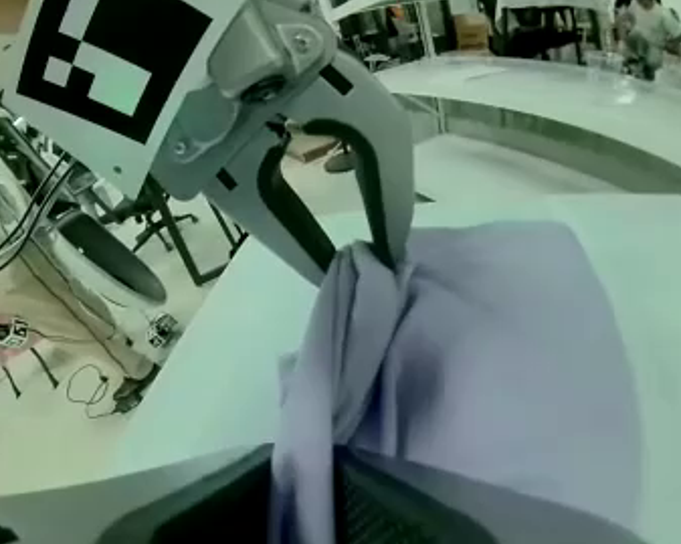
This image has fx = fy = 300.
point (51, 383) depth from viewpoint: 1281 millimeters
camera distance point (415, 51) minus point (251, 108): 3825 millimeters
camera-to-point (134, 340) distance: 1382 millimeters
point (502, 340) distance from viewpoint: 186 millimeters
